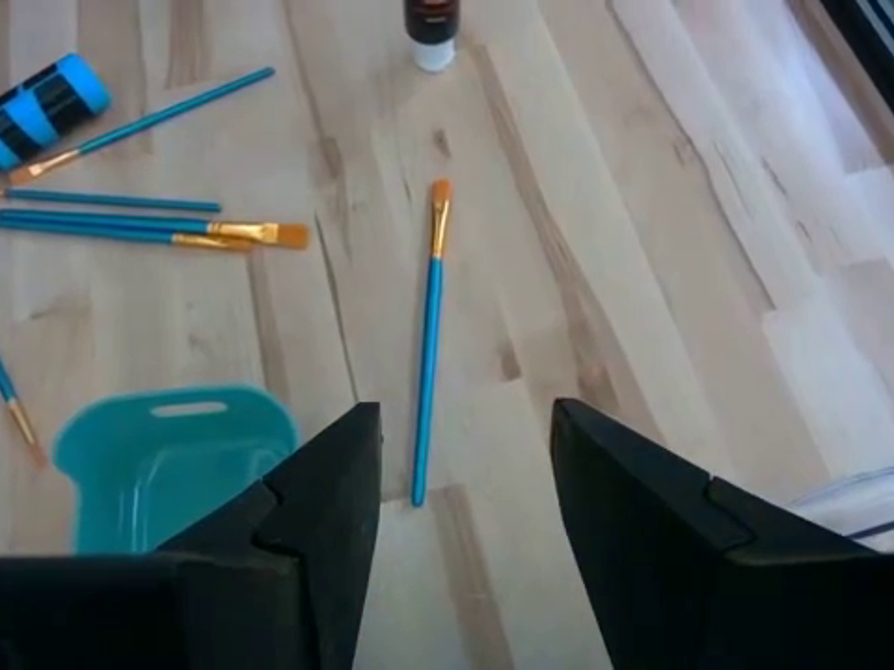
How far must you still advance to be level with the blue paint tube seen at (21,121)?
26.9 cm
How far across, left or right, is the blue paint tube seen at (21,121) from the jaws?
Left by 24.1 cm
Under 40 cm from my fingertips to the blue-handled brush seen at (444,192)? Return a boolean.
True
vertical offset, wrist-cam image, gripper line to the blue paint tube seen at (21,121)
Up by 4.6 cm
